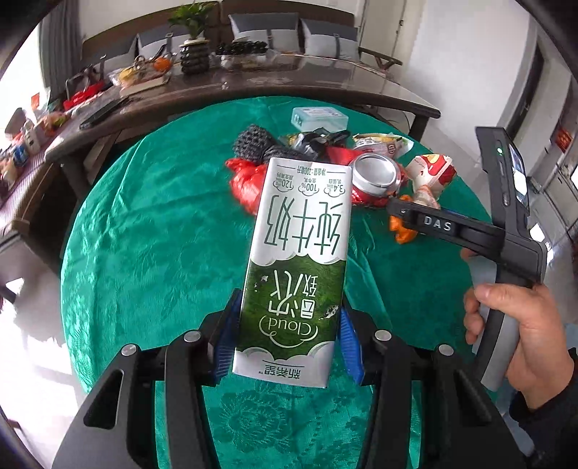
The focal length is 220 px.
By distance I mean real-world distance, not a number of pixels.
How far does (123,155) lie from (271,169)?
32.6 centimetres

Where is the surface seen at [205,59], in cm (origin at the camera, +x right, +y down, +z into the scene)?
(-27.8, -60.9, 51.3)

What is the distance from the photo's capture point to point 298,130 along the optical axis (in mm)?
347

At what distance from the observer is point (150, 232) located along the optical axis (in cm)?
19.8

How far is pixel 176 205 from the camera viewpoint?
22.3cm

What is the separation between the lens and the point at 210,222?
213 mm

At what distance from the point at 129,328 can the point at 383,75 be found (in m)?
2.062

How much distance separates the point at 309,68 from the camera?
64.2 centimetres

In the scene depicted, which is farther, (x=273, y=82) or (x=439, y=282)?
(x=273, y=82)

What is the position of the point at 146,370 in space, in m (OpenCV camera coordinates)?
(-0.054, 0.049, 0.060)

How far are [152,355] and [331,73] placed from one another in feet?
2.904

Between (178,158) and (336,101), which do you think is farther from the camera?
(336,101)

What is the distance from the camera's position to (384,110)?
101.7 cm

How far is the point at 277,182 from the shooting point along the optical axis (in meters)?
0.117

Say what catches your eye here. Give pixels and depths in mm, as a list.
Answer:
- milk carton (294,267): 103 mm
- green tablecloth (151,253): 185 mm

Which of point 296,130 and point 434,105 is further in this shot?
point 434,105

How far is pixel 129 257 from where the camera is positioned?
17.9cm

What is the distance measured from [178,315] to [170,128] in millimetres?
349
